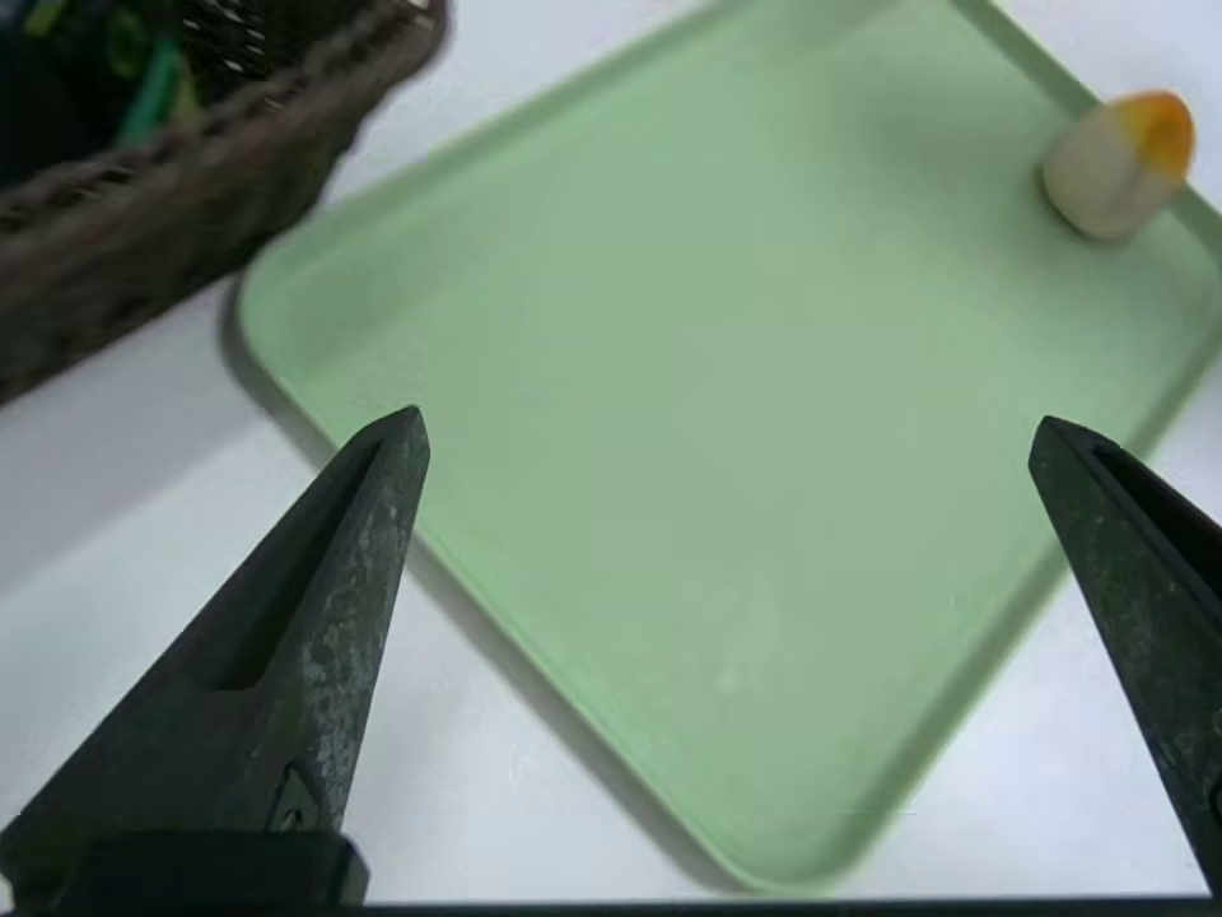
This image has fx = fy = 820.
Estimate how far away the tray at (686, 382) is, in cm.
31.3
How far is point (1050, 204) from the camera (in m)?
0.38
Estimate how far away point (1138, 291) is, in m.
0.37
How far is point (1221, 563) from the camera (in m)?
0.09
